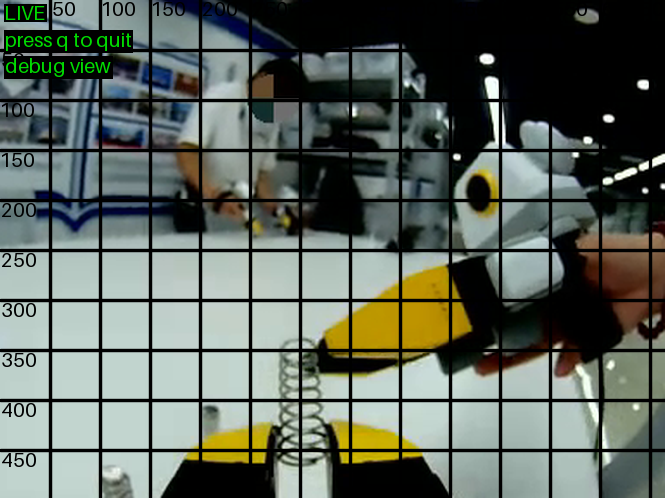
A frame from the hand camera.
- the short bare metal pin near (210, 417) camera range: 19.5 cm
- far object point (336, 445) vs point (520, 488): Point (520, 488)
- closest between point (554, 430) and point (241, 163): Point (554, 430)
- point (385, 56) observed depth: 226.9 cm
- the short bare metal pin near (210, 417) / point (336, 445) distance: 13.6 cm
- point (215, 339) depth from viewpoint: 43.5 cm
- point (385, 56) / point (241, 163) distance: 144.6 cm
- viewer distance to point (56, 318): 38.3 cm
